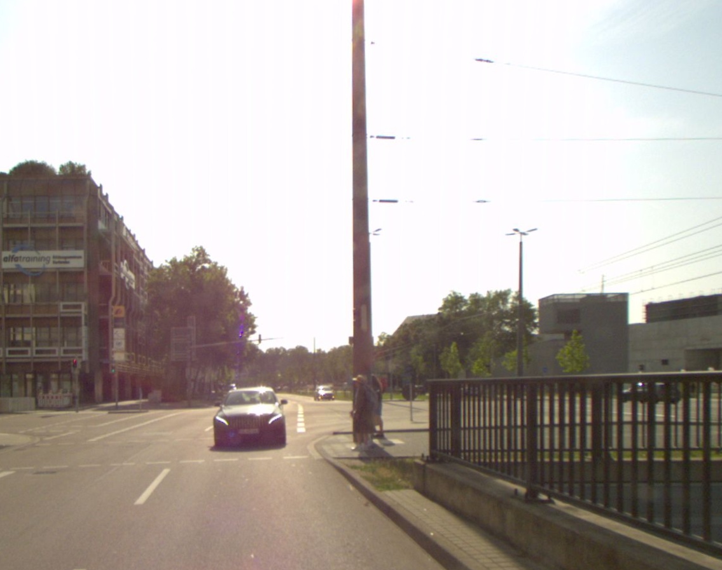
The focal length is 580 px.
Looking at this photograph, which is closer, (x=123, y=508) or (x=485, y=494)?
(x=485, y=494)

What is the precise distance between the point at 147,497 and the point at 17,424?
19981 mm

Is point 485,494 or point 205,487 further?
point 205,487

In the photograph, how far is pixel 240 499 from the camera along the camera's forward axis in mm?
7827

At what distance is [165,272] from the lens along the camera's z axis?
58.1 m

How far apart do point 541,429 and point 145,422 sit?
22305 mm

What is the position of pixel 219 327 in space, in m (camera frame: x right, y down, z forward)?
(-14.68, 4.15, 58.17)

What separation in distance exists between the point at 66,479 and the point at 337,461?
5313 millimetres

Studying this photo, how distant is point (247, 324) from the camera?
69849 mm

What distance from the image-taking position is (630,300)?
3383 inches

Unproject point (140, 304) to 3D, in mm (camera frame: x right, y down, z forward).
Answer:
(-27929, 1989, 70163)

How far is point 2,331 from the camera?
47.5 meters

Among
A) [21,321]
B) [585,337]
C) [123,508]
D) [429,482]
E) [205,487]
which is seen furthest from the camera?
[585,337]

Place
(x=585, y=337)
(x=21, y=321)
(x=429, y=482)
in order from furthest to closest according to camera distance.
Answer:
(x=585, y=337), (x=21, y=321), (x=429, y=482)

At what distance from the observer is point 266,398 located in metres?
16.5

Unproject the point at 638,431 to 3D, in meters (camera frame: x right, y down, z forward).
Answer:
(1.56, 0.87, 3.68)

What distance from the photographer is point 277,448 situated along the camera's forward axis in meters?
13.8

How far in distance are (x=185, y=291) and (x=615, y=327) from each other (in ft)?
189

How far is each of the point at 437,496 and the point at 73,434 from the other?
55.6 ft

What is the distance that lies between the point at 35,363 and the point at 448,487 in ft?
166

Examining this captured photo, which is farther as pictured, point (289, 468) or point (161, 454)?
point (161, 454)

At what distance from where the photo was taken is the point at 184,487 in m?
8.78

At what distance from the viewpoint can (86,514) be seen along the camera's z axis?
684 cm
